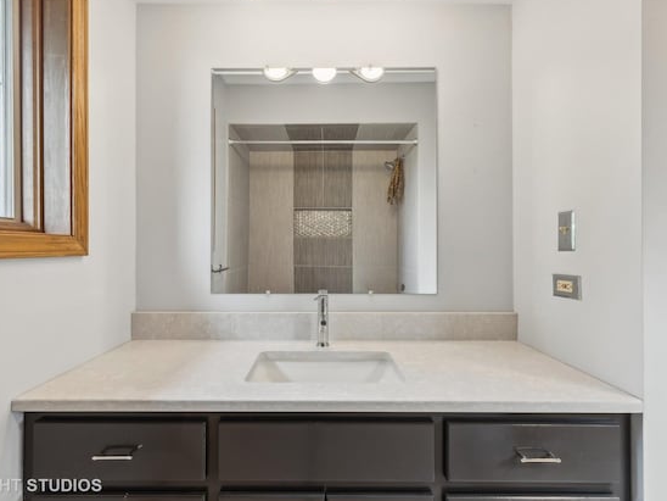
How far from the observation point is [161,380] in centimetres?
117

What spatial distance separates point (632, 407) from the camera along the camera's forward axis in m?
1.06

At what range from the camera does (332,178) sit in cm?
174

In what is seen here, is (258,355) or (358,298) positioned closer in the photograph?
(258,355)

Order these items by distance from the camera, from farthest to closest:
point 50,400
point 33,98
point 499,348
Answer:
point 499,348 > point 33,98 > point 50,400

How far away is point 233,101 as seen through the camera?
1.76 m

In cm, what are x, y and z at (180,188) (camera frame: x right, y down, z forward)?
(-64, -26, 174)

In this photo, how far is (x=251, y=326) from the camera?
67.3 inches

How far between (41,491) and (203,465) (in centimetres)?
42

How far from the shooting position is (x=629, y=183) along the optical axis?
3.64ft

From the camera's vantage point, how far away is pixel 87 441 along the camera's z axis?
1.03 metres

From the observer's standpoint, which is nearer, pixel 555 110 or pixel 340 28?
pixel 555 110

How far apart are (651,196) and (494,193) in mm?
725

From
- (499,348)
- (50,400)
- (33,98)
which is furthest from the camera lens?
(499,348)

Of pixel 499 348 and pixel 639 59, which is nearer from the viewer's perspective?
pixel 639 59

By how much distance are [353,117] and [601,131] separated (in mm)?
888

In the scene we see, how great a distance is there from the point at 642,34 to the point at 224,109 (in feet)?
4.60

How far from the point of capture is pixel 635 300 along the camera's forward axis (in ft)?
3.59

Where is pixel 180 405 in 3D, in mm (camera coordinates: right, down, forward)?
(-380, 383, 1027)

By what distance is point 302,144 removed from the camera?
1.74 metres

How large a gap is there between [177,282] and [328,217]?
27.1 inches

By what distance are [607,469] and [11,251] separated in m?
1.58

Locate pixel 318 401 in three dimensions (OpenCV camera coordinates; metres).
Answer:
(-0.04, 0.37, 1.04)
